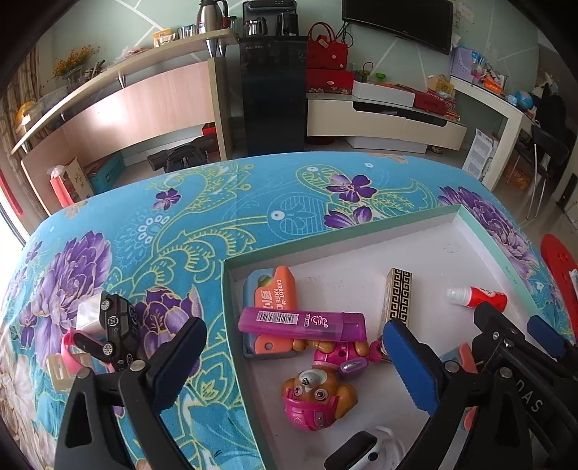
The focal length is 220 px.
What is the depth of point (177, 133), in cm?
119.2
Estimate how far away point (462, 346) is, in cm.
12.5
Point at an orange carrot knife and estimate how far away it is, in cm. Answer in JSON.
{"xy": [276, 293], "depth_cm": 16.2}
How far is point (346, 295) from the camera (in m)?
0.18
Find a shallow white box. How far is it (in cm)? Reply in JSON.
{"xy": [426, 253], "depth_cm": 20.8}
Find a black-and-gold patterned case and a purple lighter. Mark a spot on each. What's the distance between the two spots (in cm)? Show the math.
Black-and-gold patterned case: pixel (399, 297), depth ≈ 16.3 cm
Purple lighter: pixel (302, 322), depth ≈ 13.3 cm
Gap in the image plane ≈ 8.1 cm
Depth gap = 16.3 - 13.3 = 3.0 cm
Total distance = √(gap in the image plane² + depth gap²) = √(8.1² + 3.0²) = 8.6 cm
